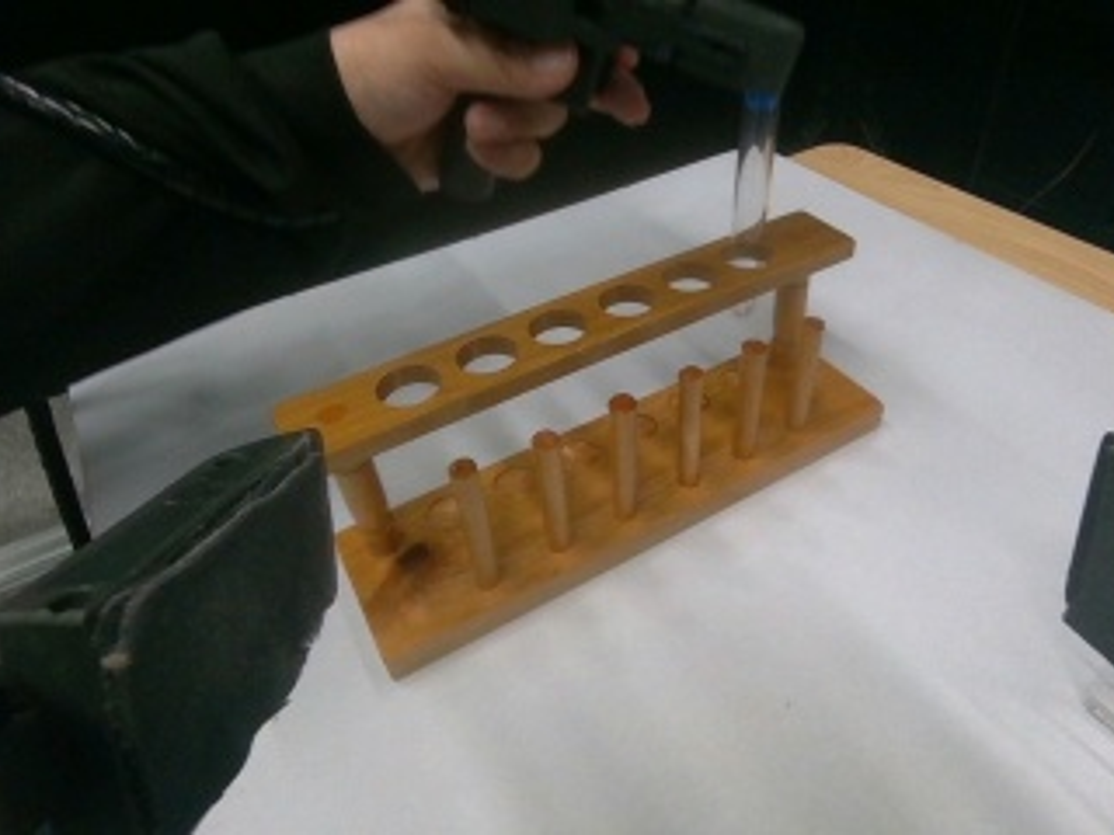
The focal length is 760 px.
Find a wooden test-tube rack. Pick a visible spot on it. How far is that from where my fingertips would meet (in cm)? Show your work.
Where the fingertips would meet: pixel (681, 460), depth: about 11.2 cm
Wooden test-tube rack: pixel (461, 558), depth: about 29.3 cm
Forward = object depth - fingertip depth = 29.3 - 11.2 = 18.1 cm
Right of the fingertips: about -7.1 cm
Down from the fingertips: about 4.8 cm
Straight-line distance = sqrt(forward^2 + right^2 + down^2) = sqrt(18.1^2 + (-7.1)^2 + 4.8^2) = 20.0 cm
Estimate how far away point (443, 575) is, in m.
0.287
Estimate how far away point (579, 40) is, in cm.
26.6
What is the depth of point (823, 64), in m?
1.483
